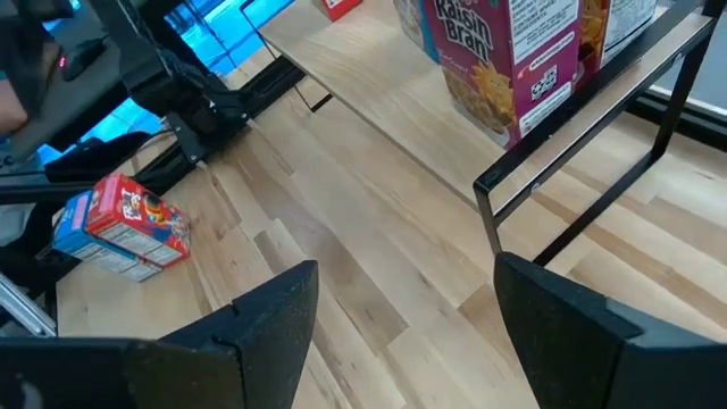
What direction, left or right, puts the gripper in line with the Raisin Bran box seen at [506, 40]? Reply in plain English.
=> To reach the Raisin Bran box seen at [506, 40], the hand has to go right.
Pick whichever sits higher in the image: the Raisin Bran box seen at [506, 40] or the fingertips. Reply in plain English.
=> In the image, the Raisin Bran box seen at [506, 40] appears higher than the fingertips.
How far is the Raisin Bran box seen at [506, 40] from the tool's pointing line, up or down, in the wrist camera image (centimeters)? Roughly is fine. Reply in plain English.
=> Viewed through the wrist-mounted camera, the Raisin Bran box seen at [506, 40] is displaced vertically from the gripper's boresight by 7 cm up.
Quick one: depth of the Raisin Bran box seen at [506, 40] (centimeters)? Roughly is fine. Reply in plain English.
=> The Raisin Bran box seen at [506, 40] lies at roughly 16 cm from the camera.
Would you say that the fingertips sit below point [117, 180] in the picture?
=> Yes.
